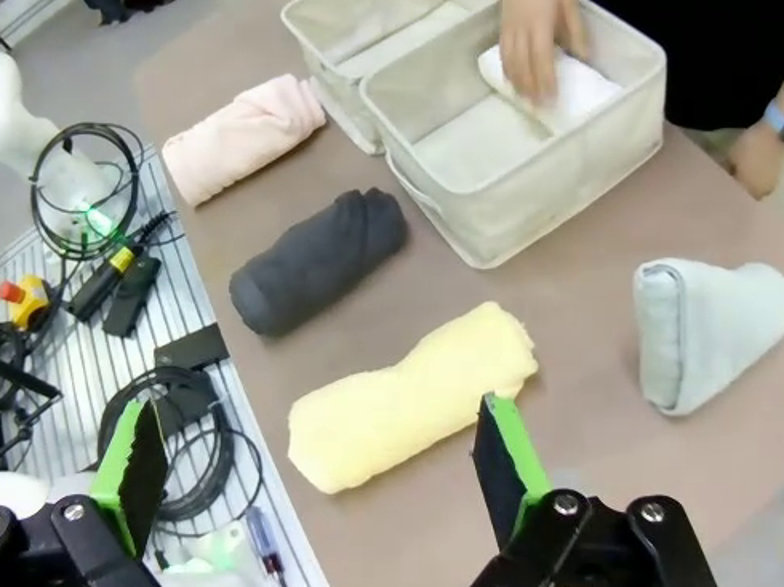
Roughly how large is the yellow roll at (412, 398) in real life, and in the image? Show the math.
True span ≈ 24.1 cm
Edge pixels: (291, 461), (530, 338)
Span in pixels = √((530 − 291)² + (461 − 338)²) = 269 px
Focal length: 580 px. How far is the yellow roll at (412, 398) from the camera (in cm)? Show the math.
Depth = focal length × true span ÷ span in pixels = 580 × 24.1 ÷ 269 = 52.0 cm
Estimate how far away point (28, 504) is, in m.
0.385
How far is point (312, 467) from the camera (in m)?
0.489
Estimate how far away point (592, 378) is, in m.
0.503
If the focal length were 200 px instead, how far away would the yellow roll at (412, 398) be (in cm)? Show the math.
Depth = focal length × true span ÷ span in pixels = 200 × 24.1 ÷ 269 = 17.9 cm
